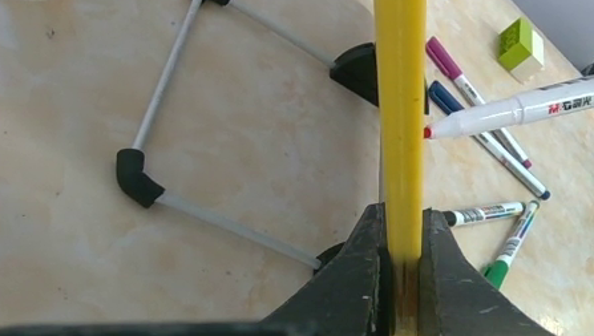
I need to know: is the spot at (51, 307) over 0.13 meters from the camera? Return a boolean. -> True
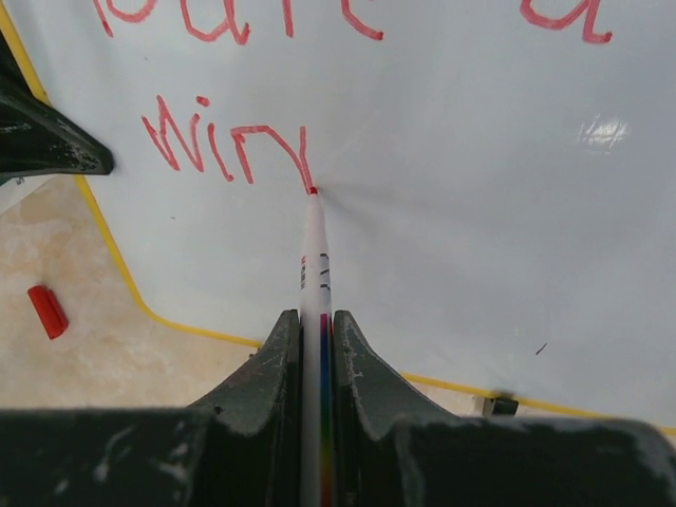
I need to know: is the spot at (201, 80) over 0.4 meters from the camera? Return a boolean. -> False
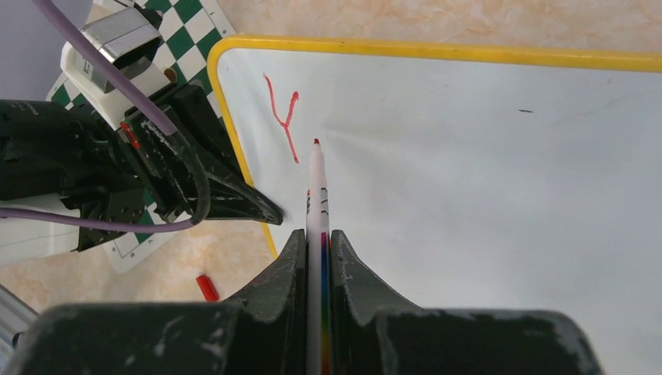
I need to know: is the spot at (211, 252) over 0.3 meters from the camera? Return a boolean. -> True
